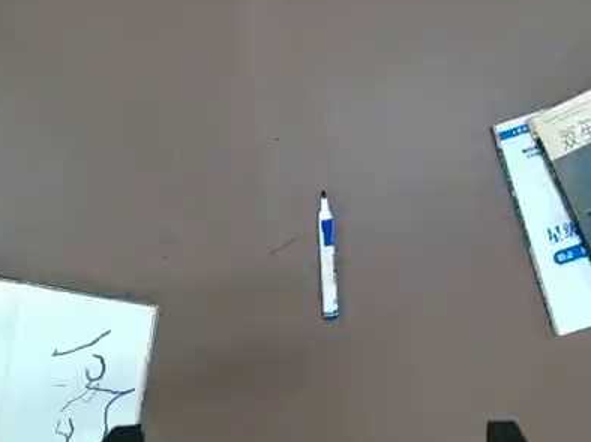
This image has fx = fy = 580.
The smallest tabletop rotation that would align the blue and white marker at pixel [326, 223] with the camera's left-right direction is 87°.
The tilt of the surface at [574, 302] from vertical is 88°.
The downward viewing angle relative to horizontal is 85°.
